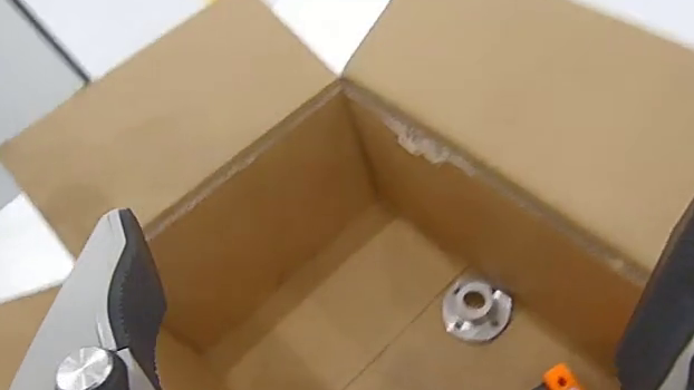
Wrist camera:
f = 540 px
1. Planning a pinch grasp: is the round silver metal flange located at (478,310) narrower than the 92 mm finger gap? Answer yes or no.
Yes
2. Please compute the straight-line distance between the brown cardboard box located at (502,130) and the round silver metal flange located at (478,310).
170 mm
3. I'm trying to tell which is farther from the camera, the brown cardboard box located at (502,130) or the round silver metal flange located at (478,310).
The round silver metal flange
